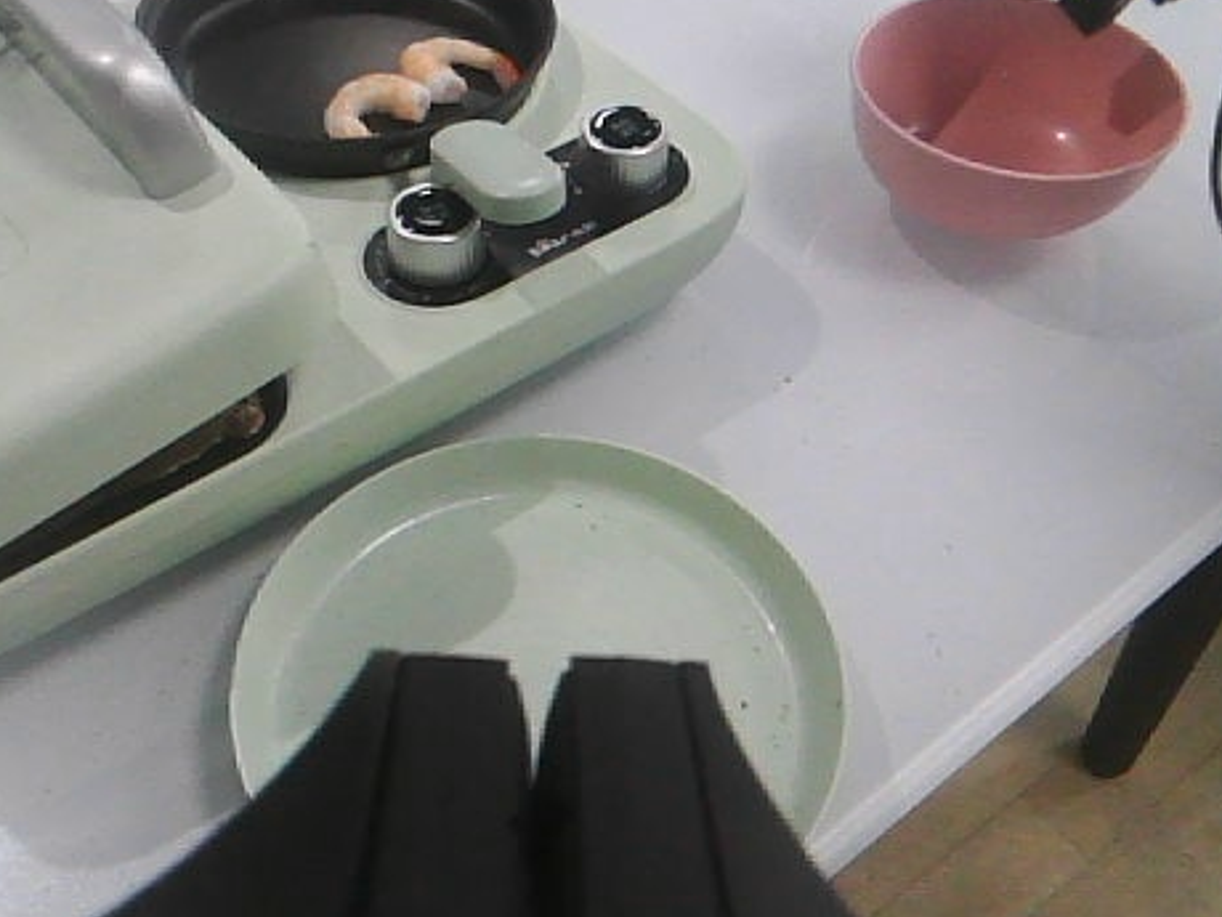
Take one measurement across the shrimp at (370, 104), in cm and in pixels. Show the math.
True size ≈ 4.2 cm
Edge pixels: (325, 118), (426, 88)
Size in pixels = sqrt((426 - 325)^2 + (118 - 88)^2) = 105 px
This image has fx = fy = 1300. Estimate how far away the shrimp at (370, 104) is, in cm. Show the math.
Distance from the camera = focal length * true size / size in pixels = 1300 * 4.2 / 105 = 52.0 cm
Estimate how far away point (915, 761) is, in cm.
40.4
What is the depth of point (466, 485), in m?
0.454
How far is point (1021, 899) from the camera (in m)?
1.166
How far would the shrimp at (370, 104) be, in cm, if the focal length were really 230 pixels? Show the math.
Distance from the camera = focal length * true size / size in pixels = 230 * 4.2 / 105 = 9.2 cm
